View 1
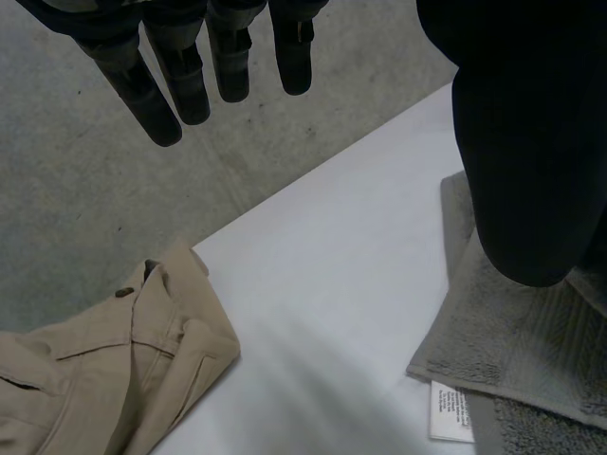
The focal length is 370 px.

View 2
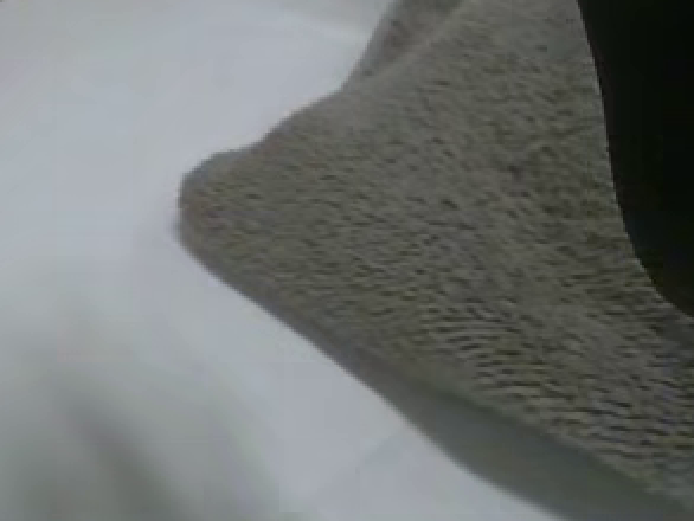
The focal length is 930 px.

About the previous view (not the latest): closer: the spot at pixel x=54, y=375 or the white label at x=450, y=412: The white label at x=450, y=412.
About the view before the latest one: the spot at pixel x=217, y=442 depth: 28.2 cm.
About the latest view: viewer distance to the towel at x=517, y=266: 24.9 cm.
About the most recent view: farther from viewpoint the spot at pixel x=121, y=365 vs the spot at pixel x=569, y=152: The spot at pixel x=121, y=365.
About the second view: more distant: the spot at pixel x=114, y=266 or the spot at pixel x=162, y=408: The spot at pixel x=114, y=266.
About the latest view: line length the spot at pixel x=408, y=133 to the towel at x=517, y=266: 6.1 cm.
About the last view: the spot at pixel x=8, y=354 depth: 31.6 cm.
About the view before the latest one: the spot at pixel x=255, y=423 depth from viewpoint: 28.2 cm.
